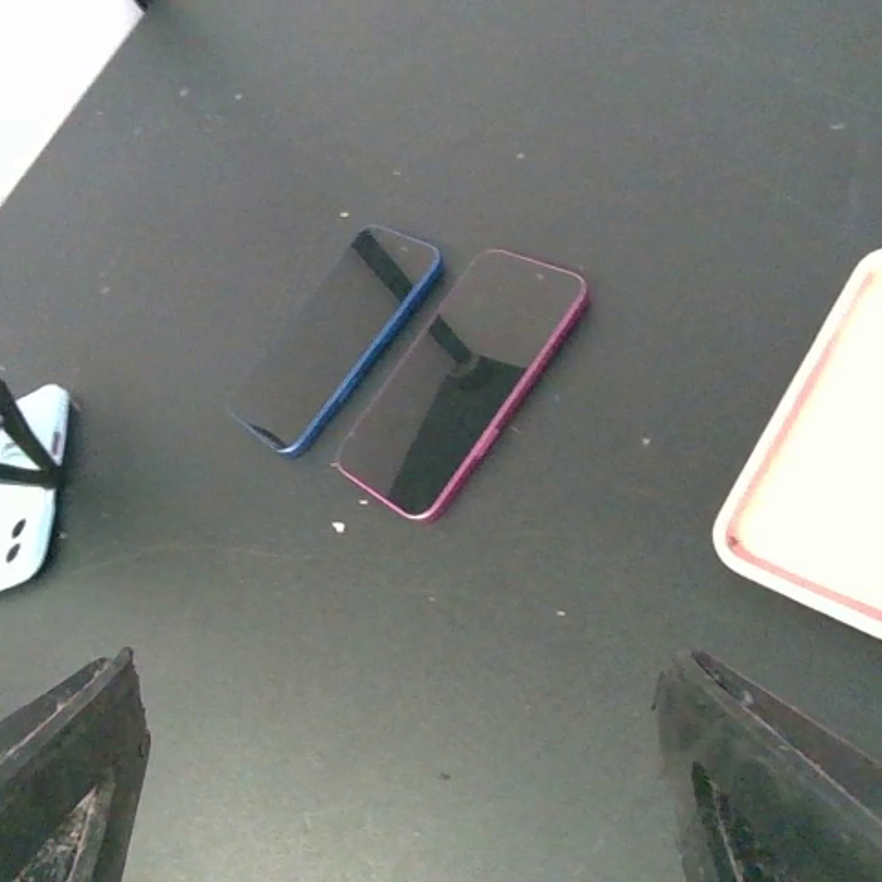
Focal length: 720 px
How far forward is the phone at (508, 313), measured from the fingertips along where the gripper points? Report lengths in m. 0.289
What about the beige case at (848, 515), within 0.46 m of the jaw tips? yes
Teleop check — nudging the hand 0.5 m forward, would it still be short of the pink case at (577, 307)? no
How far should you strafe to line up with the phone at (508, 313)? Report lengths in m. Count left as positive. -0.057
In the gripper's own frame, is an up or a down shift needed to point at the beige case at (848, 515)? down
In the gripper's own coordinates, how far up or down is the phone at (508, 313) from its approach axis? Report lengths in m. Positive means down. 0.029
